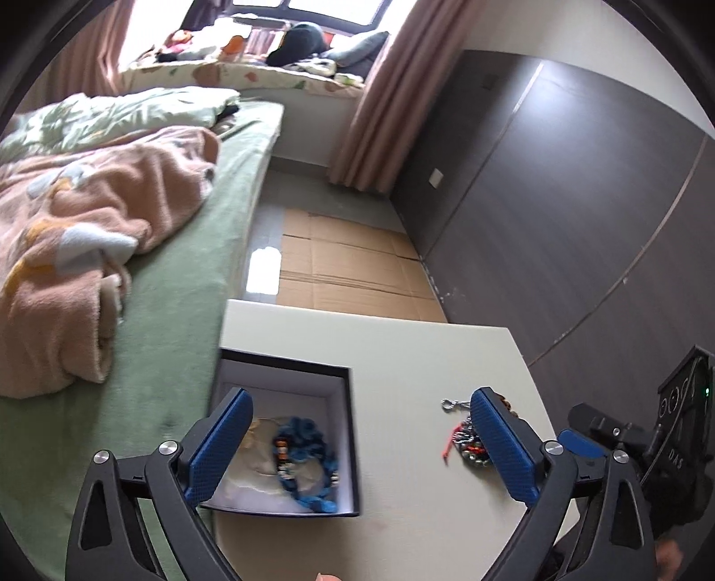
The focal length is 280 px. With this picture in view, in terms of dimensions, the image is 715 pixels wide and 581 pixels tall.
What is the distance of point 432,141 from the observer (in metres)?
1.302

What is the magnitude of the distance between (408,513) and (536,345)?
70.4 cm

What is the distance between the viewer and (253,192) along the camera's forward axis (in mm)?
589

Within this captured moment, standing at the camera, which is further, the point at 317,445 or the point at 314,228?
the point at 314,228

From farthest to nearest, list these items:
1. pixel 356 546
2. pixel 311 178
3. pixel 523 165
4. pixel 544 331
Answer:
pixel 311 178 → pixel 523 165 → pixel 544 331 → pixel 356 546

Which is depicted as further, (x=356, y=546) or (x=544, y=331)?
(x=544, y=331)

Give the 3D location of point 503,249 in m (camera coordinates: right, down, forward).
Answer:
(0.506, -0.217, 0.857)

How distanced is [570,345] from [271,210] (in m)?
1.309

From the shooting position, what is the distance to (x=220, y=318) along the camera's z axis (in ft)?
0.876

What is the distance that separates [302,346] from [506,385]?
288 mm

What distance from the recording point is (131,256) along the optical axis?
0.835 ft

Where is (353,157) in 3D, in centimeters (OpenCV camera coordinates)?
(-3.5, -86.8, 139.4)

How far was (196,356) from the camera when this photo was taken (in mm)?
227

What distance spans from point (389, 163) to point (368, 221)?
1.385ft

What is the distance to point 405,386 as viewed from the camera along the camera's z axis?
0.959ft

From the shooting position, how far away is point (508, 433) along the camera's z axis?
0.077 meters

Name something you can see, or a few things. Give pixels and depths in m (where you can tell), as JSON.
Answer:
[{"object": "box", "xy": [344, 447], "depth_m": 0.185}, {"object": "blue bracelet", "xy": [304, 465]}]

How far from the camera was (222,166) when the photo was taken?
0.472 metres
